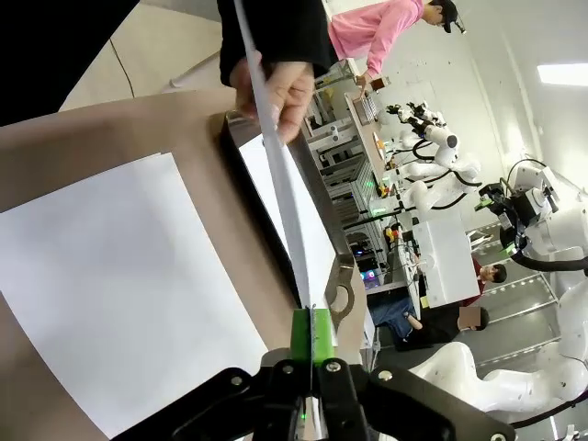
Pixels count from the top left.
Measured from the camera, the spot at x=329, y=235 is 0.695 metres away.
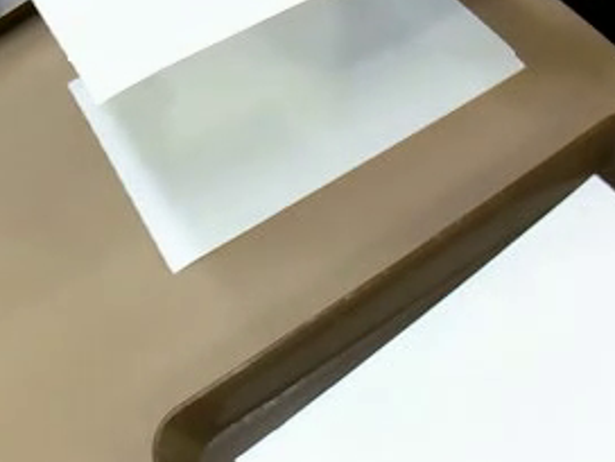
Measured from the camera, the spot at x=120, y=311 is 0.542 metres away.
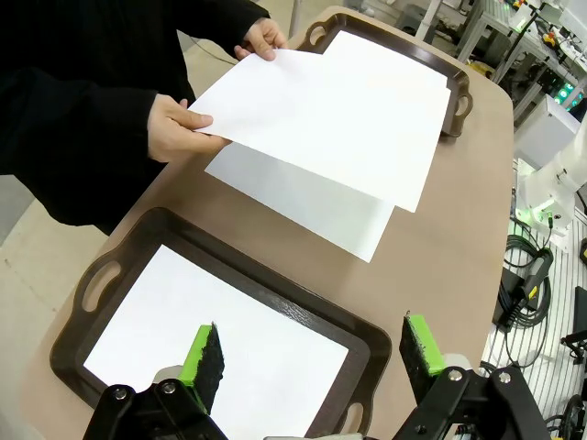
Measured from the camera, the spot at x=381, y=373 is 0.392 metres away.
